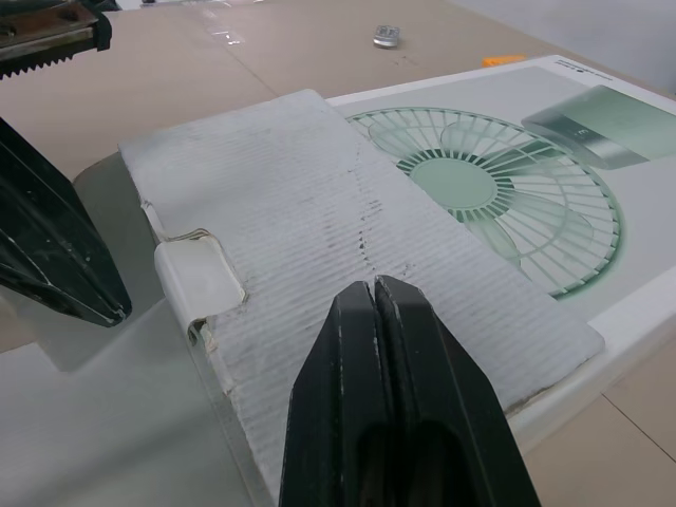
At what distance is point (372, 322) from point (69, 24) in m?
0.121

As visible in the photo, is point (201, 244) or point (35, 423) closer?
point (201, 244)

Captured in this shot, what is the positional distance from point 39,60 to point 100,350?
0.117 metres

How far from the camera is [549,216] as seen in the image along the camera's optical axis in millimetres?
136

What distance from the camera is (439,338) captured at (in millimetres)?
71

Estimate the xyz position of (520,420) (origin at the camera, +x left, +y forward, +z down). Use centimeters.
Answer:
(-3.9, 8.7, 3.5)

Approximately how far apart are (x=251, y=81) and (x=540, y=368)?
37.2cm

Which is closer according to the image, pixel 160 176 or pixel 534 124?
pixel 160 176

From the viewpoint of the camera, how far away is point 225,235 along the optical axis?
4.73 inches

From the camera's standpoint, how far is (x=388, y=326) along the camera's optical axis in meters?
0.077

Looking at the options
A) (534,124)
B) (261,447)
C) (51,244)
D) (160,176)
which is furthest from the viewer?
(534,124)

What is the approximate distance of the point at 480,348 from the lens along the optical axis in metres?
0.099

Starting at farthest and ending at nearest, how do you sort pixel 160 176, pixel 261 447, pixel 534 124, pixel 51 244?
1. pixel 534 124
2. pixel 160 176
3. pixel 51 244
4. pixel 261 447

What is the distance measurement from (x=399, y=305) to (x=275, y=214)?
61mm

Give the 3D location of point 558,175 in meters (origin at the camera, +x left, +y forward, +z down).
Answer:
(-0.082, 0.152, -0.029)

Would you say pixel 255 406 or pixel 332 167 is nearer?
pixel 255 406

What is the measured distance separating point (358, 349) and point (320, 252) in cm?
5.0

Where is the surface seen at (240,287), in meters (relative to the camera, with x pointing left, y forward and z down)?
(0.025, 0.107, 0.009)

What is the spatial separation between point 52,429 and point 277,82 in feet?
1.087

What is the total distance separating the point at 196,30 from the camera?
1.570ft

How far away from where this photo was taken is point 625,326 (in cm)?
10.6

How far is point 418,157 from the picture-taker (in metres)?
0.154

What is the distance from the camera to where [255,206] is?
129 mm
